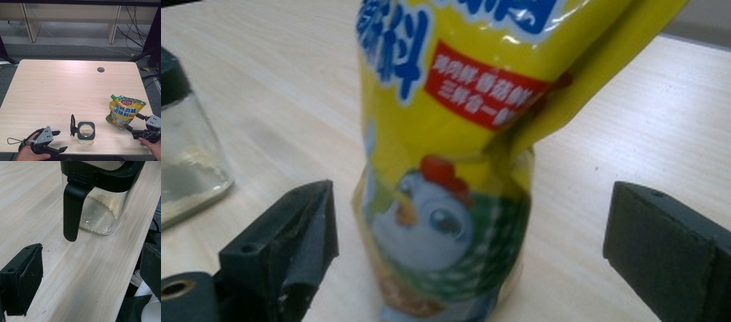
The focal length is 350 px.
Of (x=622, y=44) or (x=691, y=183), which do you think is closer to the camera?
(x=622, y=44)

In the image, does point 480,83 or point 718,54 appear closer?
point 480,83

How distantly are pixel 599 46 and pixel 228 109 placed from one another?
1.040 feet

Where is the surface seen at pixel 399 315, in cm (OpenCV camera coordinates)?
(-1.9, 6.3, 14.0)

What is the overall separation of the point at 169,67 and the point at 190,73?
9.13 inches

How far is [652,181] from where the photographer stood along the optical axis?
0.231 metres

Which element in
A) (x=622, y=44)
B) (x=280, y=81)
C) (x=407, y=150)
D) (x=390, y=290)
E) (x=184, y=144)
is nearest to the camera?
(x=622, y=44)

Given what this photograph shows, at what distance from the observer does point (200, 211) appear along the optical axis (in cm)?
20.4

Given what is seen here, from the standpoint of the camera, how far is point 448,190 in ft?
0.314

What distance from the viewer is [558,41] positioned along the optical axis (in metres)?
0.073

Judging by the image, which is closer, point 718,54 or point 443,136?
point 443,136

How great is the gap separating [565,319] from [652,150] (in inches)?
6.38

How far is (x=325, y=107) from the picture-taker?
11.90 inches

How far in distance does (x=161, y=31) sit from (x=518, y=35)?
55.0 cm

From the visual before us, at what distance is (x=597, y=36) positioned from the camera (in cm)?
7.4

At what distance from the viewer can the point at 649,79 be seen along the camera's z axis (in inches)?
13.78

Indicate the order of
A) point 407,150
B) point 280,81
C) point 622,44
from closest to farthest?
point 622,44, point 407,150, point 280,81

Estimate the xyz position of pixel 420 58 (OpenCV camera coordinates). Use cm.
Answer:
(-0.6, -2.5, 8.9)

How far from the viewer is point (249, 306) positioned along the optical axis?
0.062m

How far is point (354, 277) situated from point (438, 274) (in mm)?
76

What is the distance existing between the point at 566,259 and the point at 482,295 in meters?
0.081

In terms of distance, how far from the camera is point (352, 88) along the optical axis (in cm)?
33.0

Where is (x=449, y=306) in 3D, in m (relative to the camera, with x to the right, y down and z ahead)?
(0.001, 0.053, 0.125)
